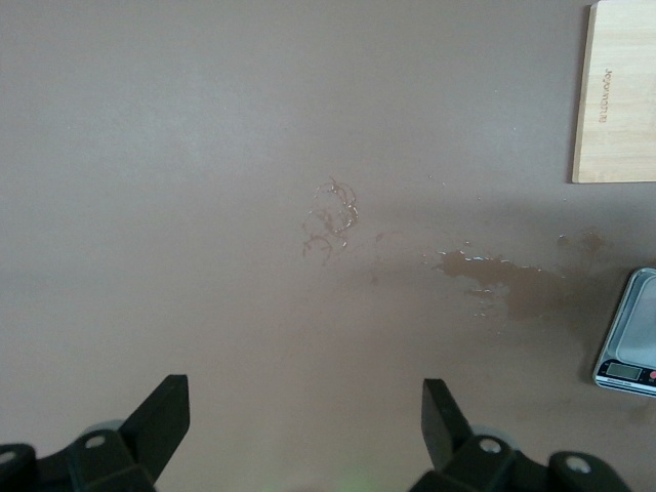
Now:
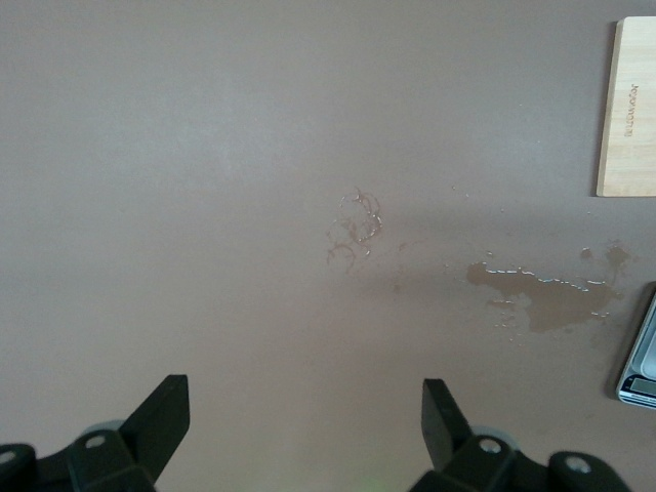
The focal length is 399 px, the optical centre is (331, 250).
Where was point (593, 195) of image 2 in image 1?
[569, 182]
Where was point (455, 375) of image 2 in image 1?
[436, 366]
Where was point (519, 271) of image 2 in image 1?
[496, 259]
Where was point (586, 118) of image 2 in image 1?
[561, 104]
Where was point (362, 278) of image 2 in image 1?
[339, 270]
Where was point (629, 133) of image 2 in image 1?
[604, 119]
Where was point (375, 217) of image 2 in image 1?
[351, 208]
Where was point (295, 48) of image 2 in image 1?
[264, 33]
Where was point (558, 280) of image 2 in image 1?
[535, 268]
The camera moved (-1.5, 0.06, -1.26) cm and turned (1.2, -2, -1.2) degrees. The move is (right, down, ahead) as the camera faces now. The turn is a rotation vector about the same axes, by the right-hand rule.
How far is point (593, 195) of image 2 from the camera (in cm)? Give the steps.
In image 1: (569, 182)
Lens distortion: small
With the camera's turn undone = (569, 182) rotated by (-1.2, 2, 1.2) degrees = (589, 194)
Disparity in x = 589 - 593 = -4 px, too small to triangulate
Depth by eye ≈ 58.9 cm
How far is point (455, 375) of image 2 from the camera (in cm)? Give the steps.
In image 1: (436, 366)
Lens distortion: small
With the camera's turn undone = (436, 366) rotated by (-1.2, 2, 1.2) degrees = (449, 379)
Disparity in x = 449 - 455 = -6 px, too small to triangulate
Depth by eye ≈ 64.6 cm
